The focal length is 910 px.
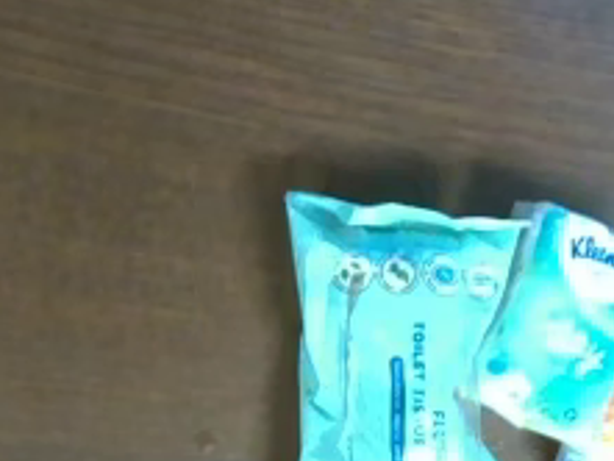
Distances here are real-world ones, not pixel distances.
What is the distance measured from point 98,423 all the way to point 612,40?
0.242m

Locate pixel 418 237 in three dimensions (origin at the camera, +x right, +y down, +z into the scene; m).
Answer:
(0.037, 0.003, 0.317)

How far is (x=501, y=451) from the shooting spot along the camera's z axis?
34.9 cm

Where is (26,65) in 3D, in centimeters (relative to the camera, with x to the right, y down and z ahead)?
(-10.0, -5.9, 31.6)

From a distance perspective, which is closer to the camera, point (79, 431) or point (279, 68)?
point (79, 431)

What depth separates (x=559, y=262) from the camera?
0.323m

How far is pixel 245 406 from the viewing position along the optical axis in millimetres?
328

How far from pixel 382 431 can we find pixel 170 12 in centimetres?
16.7

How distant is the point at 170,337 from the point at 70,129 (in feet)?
0.271

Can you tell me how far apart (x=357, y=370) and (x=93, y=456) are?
99 millimetres

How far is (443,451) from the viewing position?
12.32 inches

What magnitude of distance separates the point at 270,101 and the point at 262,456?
0.428 ft

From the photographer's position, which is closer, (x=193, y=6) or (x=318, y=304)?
(x=318, y=304)

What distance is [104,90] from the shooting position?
0.322m

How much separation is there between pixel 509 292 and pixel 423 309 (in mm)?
32

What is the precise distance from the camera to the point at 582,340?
0.325 metres

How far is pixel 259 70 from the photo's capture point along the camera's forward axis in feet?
1.101

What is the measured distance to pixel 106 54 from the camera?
323 mm

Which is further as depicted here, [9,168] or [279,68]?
[279,68]

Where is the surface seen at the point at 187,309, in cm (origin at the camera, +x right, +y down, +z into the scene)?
(-4.4, 2.9, 32.5)

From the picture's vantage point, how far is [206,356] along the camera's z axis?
32.5 centimetres
